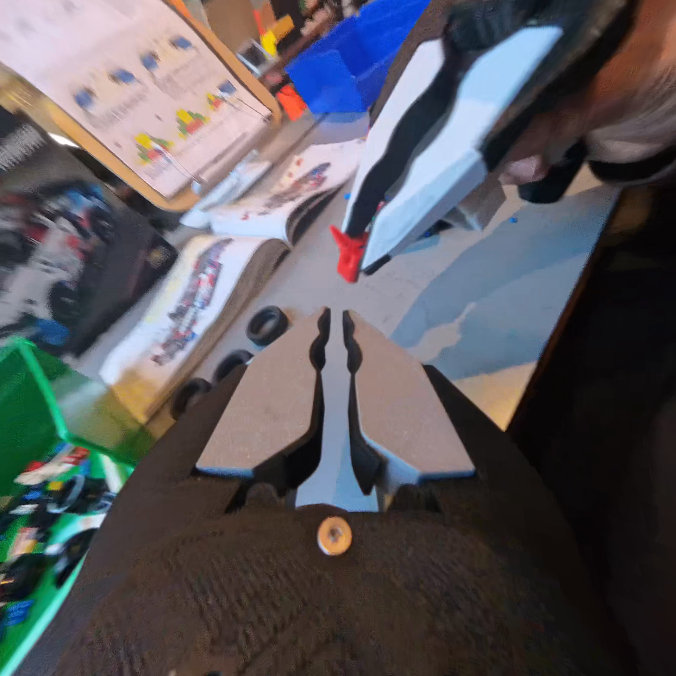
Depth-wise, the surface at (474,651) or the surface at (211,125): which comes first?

the surface at (474,651)

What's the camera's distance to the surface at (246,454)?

2.6 inches

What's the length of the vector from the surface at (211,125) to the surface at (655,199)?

25.0 inches

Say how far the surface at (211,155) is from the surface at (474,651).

25.9 inches

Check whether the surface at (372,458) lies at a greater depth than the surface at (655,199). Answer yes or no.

no

